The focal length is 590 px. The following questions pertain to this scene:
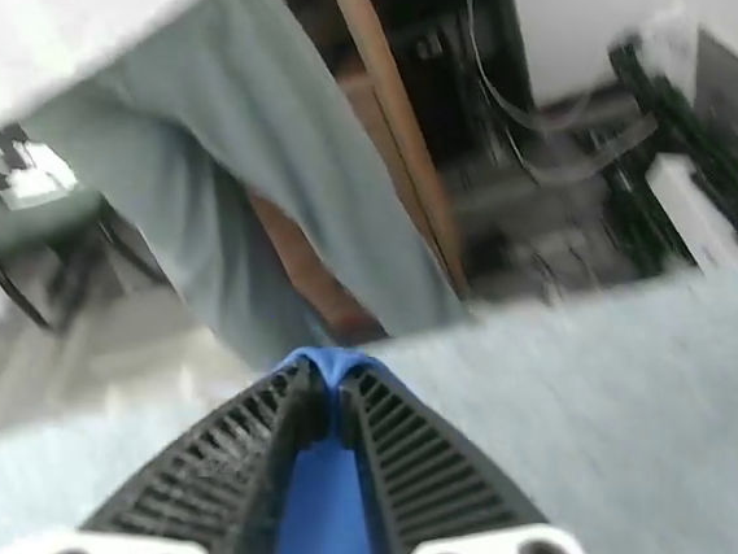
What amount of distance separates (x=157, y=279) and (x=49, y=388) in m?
0.412

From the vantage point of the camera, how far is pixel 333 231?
77.5 cm

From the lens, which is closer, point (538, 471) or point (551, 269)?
point (538, 471)

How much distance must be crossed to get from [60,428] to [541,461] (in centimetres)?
41.3

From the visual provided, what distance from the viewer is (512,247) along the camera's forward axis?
52.14 inches

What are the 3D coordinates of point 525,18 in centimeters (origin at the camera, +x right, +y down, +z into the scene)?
(36.3, -59.9, 136.8)

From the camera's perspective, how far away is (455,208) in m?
1.467

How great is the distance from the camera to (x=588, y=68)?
1.453m

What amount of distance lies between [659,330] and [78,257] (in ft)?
6.475

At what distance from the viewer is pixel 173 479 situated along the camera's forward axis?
91mm

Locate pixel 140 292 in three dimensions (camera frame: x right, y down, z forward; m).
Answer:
(-0.688, 0.047, 1.766)

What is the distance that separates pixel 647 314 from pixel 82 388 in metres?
1.553

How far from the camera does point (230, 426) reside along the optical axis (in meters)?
0.103

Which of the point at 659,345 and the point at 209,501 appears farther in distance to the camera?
the point at 659,345

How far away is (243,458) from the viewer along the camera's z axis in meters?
0.095

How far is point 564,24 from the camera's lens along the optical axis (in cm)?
138.0

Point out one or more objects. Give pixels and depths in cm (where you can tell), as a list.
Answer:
- long wooden board [402,118]
- white wall [598,1]: 131.2 cm

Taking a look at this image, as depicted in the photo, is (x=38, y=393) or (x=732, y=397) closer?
(x=732, y=397)
